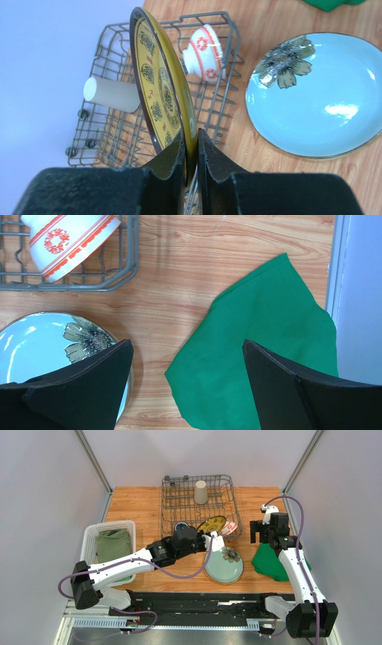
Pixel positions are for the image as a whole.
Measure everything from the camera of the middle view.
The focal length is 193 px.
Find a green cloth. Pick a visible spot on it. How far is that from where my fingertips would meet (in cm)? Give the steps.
Where the fingertips would meet: pixel (187, 344), depth: about 14.9 cm
Green cloth: pixel (268, 318), depth: about 29.6 cm
Forward = object depth - fingertip depth = 29.6 - 14.9 = 14.7 cm
Right of the fingertips: about 12.5 cm
Down from the fingertips: about -2.3 cm
Total distance = sqrt(forward^2 + right^2 + down^2) = sqrt(14.7^2 + 12.5^2 + (-2.3)^2) = 19.4 cm
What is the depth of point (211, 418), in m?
0.281
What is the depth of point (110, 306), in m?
0.300
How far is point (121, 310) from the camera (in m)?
0.301
